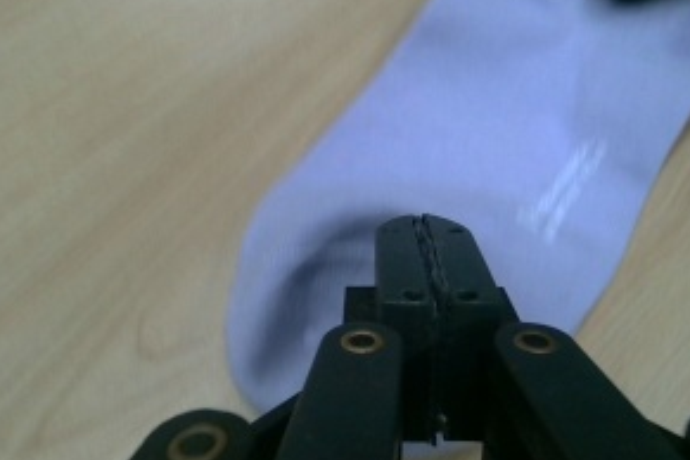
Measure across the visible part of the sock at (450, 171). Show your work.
Actual size ≈ 8.5 cm
Edges: (354, 106), (608, 279)
Apparent size = √((608 − 354)² + (279 − 106)²) = 307 px
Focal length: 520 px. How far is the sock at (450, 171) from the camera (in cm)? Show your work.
Distance from the camera = focal length × actual size / apparent size = 520 × 8.5 / 307 = 14.4 cm
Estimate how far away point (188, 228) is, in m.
0.14
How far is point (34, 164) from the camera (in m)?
0.15
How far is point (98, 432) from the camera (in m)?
0.12
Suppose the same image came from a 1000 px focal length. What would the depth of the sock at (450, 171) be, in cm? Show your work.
Distance from the camera = focal length × actual size / apparent size = 1000 × 8.5 / 307 = 27.7 cm
